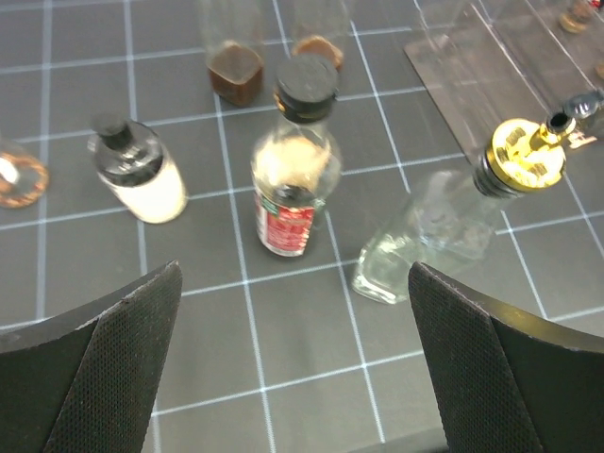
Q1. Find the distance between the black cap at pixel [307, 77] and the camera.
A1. The black cap at pixel [307, 77] has a depth from the camera of 18.5 centimeters.

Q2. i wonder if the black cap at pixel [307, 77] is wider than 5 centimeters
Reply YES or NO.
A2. NO.

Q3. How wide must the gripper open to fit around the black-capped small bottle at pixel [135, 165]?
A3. The real width of the black-capped small bottle at pixel [135, 165] is roughly 6.1 centimeters.

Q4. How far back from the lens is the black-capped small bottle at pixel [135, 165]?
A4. The photo places the black-capped small bottle at pixel [135, 165] at a depth of 31.2 centimeters.

